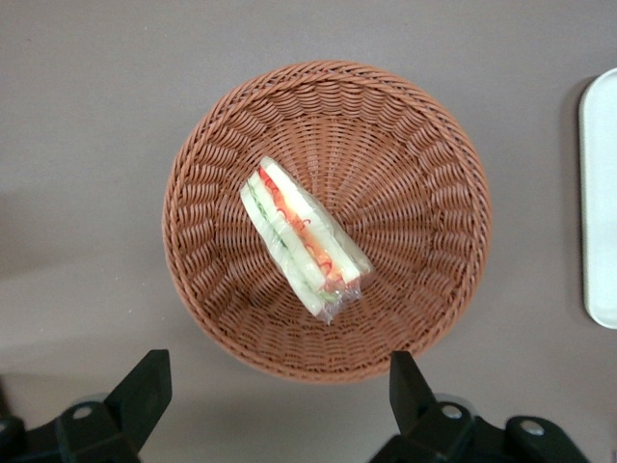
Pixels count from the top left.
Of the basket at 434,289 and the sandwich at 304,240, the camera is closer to the sandwich.
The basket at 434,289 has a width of 28.7cm.
